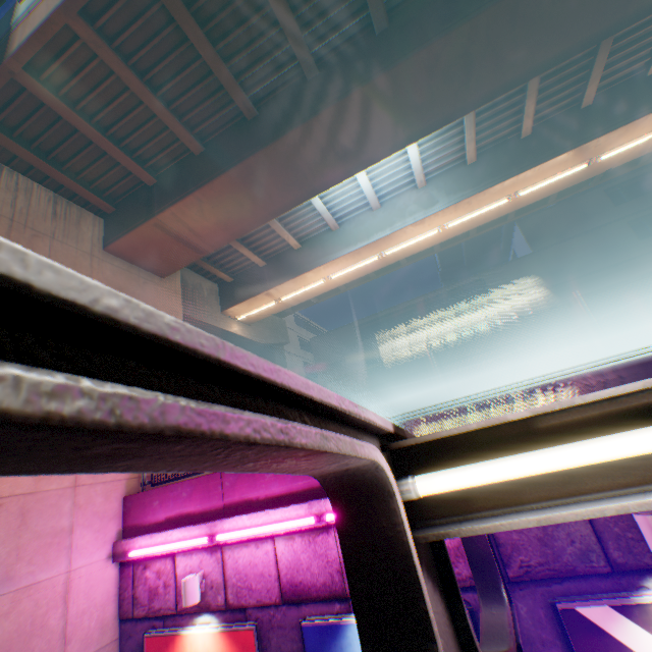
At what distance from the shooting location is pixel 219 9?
6699 mm

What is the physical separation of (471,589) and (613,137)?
12.9m

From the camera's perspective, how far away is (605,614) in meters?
3.86

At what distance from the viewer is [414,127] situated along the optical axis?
816cm

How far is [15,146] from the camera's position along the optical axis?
25.8ft

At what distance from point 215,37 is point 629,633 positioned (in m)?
11.9

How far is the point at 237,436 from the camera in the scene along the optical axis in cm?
59

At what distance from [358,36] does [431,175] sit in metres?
5.50

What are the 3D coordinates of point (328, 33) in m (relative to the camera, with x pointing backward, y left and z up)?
(-7.36, -0.06, 6.61)

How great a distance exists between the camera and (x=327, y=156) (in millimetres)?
8359

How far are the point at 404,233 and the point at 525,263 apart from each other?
17.5m

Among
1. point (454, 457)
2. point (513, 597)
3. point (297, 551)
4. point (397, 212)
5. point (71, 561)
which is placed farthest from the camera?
point (397, 212)

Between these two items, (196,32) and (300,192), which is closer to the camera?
(196,32)

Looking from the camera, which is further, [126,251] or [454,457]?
[126,251]

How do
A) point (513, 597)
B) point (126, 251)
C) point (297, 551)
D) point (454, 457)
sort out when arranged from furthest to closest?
point (126, 251), point (297, 551), point (513, 597), point (454, 457)

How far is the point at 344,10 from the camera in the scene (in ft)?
23.2

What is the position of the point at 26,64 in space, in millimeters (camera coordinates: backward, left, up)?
(-6594, 6048, 5285)

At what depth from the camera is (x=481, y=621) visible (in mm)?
3158

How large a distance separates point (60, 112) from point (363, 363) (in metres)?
23.9

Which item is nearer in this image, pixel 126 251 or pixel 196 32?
pixel 196 32

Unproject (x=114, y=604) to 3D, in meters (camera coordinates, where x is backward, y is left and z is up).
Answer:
(-6.79, 4.40, -5.80)

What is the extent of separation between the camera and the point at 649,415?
1.32 m

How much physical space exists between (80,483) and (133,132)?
850cm
